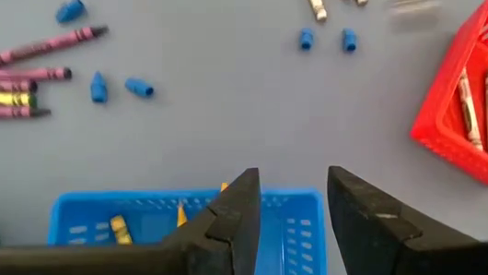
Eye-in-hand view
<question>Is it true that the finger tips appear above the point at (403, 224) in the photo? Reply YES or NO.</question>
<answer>YES</answer>
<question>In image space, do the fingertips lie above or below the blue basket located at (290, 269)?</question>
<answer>above</answer>
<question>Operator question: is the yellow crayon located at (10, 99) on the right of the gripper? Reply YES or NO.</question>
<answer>NO</answer>
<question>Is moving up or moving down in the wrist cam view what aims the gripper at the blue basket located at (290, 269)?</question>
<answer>down</answer>
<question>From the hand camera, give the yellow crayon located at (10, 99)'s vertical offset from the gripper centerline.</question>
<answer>0.3 centimeters up</answer>
